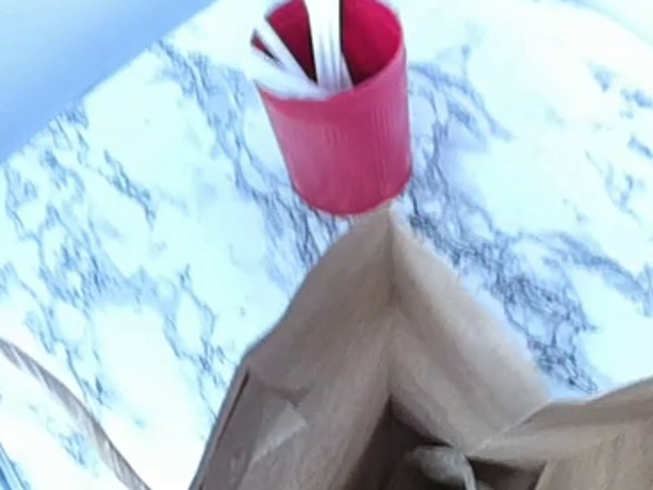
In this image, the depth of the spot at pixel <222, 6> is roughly 63.3 cm.
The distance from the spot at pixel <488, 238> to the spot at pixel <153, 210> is 28.8 cm.
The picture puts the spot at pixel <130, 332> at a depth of 47.9 cm.
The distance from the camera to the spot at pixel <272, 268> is 48.7 cm.
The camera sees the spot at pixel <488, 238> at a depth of 47.5 cm.
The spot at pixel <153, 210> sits 52.7 cm from the camera.
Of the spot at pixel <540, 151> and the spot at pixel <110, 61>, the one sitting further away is the spot at pixel <110, 61>.
